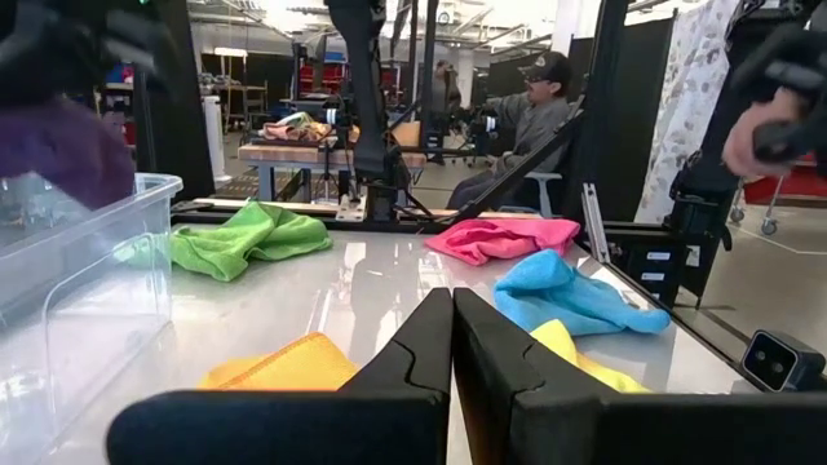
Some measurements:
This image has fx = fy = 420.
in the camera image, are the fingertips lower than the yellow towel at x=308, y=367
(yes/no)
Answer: No.
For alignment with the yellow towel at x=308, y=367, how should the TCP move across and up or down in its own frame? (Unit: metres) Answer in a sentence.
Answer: To line the gripper up with the yellow towel at x=308, y=367 in its own frame, it should move 0.089 m left and 0.137 m down.
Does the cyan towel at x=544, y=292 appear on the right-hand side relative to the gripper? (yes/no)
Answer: Yes.
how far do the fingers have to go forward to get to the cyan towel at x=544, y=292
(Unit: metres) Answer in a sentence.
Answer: Looking down the gripper's axis, the fingertips are behind the cyan towel at x=544, y=292 by 0.351 m.
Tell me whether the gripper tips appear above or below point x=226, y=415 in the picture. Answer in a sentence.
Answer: In the picture, the gripper tips are above point x=226, y=415.
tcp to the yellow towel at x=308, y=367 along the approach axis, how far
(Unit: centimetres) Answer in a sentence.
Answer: In the gripper's forward direction, the gap from the tips to the yellow towel at x=308, y=367 measures 15.4 cm.
